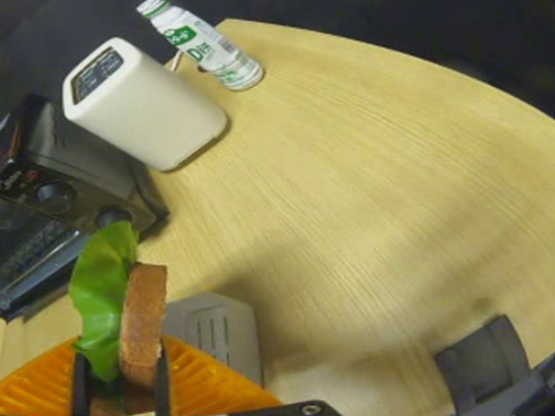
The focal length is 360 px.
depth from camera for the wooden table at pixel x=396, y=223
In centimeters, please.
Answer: 27.3 centimeters
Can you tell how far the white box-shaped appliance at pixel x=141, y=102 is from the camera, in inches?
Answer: 13.4 inches
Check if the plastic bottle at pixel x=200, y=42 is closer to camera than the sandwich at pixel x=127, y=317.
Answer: No
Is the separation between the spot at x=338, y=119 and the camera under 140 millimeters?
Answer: No
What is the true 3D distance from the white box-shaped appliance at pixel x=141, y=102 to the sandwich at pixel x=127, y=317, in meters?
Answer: 0.296 meters
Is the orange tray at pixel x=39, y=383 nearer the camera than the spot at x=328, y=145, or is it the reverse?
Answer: The orange tray at pixel x=39, y=383
